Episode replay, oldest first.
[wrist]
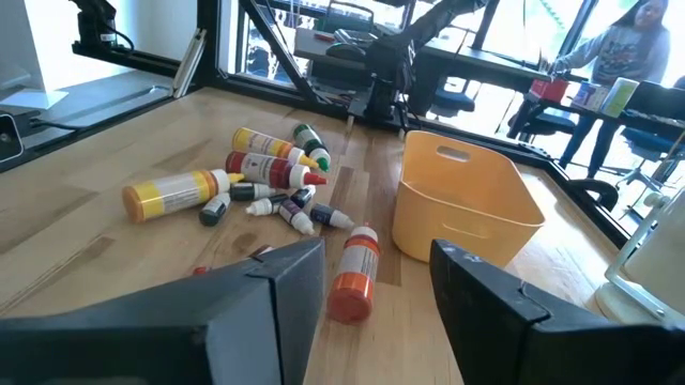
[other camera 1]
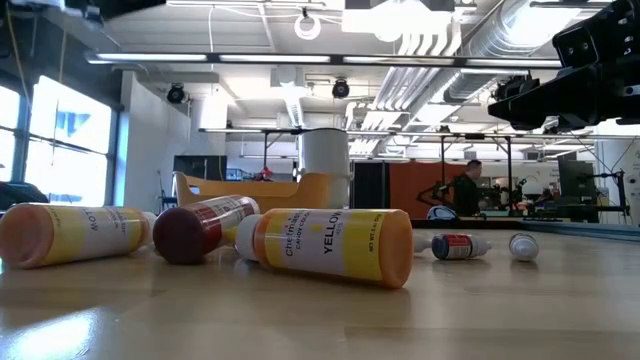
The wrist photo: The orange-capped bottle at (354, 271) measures 31 mm across.
